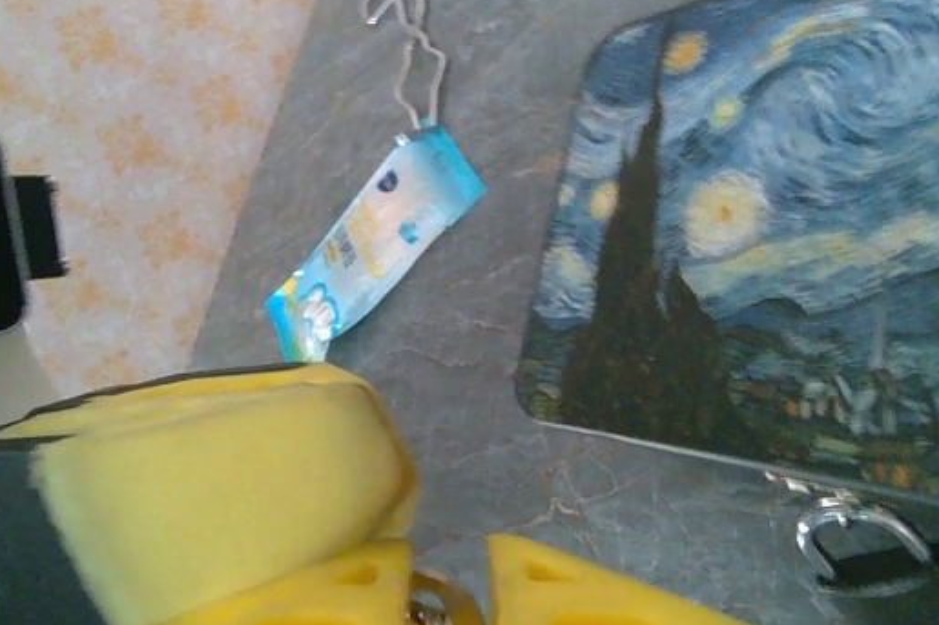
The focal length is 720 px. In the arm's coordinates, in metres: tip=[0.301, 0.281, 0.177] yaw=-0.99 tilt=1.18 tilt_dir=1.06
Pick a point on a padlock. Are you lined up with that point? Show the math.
Padlock: pixel (912, 594)
Spot straight below the gripper: (455, 569)
Error right in the image ≈ 0.012 m
Error up in the image ≈ 0.005 m (measured parallel to the ground, though from here the point appears below the landing spot)
Image right, in the arm's axes = (cos(yaw), sin(yaw)) = (cos(-0.99), sin(-0.99)) = (0.549, -0.836)
Image up, in the arm's axes = (-sin(yaw), cos(yaw)) = (0.836, 0.549)
Move = error right · image right + error up · image up = 0.012 · (0.549, -0.836) + 0.005 · (0.836, 0.549) = (0.011, -0.007) m
New position = tip + move = (0.301, 0.281) + (0.011, -0.007) = (0.312, 0.274) m
Distance to move = √(0.011² + (-0.007)²) = 0.013 m
Lined up (within 0.02 m)? 0.013 < 0.02, so yes
